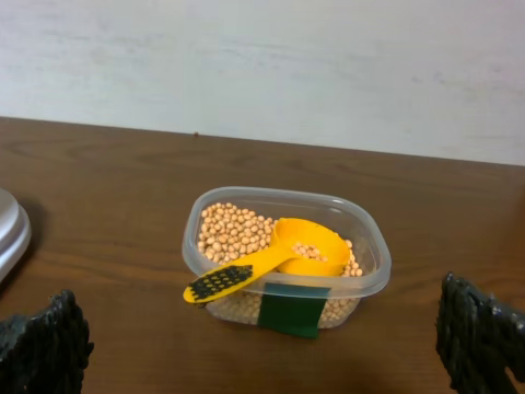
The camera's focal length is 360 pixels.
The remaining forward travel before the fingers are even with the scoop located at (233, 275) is 112 millimeters.
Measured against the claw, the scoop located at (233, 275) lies left.
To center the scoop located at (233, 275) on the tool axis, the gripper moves 11 millimeters to the left and 69 millimeters down.
